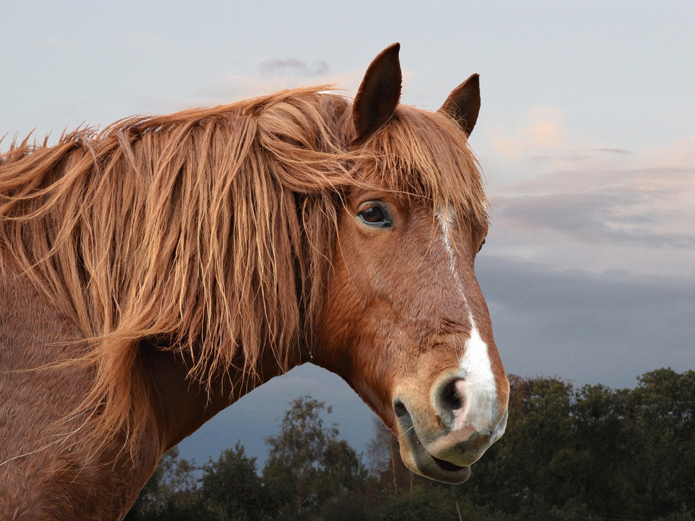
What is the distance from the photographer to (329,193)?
11.6 feet

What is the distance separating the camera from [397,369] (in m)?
3.27

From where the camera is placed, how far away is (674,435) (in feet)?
138

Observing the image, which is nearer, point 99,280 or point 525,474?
point 99,280

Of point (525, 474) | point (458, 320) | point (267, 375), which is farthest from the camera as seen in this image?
point (525, 474)

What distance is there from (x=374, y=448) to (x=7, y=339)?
42.8 meters

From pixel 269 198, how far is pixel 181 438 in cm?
145

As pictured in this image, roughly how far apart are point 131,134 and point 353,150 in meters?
1.24

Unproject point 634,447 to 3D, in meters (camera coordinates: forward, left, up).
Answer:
(44.50, -18.81, -12.26)

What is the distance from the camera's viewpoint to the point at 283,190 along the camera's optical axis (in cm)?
359

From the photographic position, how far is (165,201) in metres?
3.47

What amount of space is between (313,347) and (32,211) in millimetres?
1623

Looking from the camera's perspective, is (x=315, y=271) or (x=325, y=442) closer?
(x=315, y=271)

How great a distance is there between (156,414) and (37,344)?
695mm

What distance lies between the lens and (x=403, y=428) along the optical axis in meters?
3.25

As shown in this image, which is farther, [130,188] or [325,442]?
[325,442]

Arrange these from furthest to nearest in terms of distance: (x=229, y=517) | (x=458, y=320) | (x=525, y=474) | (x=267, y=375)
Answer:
(x=525, y=474), (x=229, y=517), (x=267, y=375), (x=458, y=320)

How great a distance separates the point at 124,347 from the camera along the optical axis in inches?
125

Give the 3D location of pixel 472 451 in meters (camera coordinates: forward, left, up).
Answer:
(3.04, -0.56, -0.85)

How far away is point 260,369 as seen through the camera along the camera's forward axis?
3.65 m

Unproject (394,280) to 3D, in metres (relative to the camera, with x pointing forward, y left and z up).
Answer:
(3.34, -0.23, -0.10)

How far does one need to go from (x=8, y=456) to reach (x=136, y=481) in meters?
0.61

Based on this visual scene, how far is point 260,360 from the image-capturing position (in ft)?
11.8
